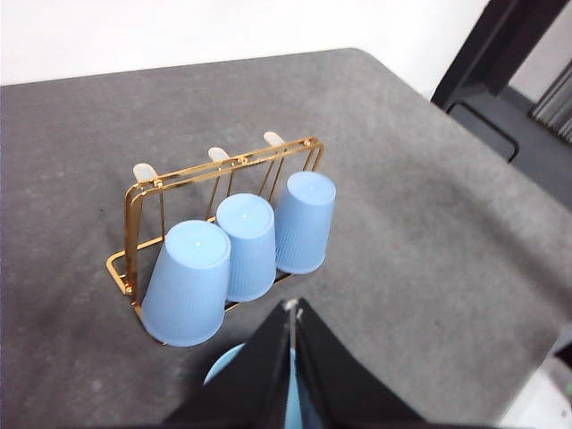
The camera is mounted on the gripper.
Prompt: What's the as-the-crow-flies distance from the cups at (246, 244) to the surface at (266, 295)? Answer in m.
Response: 0.152 m

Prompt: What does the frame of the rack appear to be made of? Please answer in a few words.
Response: Gold-coloured metal wire

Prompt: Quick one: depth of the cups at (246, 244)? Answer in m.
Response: 0.393 m

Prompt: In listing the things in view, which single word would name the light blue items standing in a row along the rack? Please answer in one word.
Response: Cups

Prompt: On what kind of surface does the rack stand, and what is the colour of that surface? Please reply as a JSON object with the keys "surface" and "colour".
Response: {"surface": "tabletop", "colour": "dark grey"}

